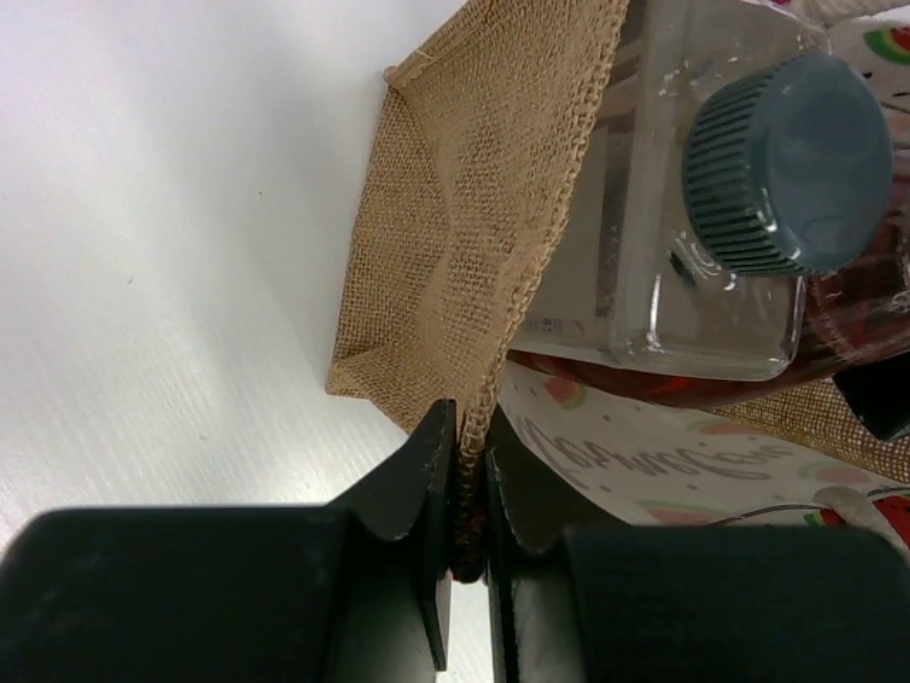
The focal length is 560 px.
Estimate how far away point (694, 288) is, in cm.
9.5
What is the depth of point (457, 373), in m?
0.148
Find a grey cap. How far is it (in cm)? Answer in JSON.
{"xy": [788, 148], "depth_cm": 8.1}
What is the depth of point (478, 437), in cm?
10.7
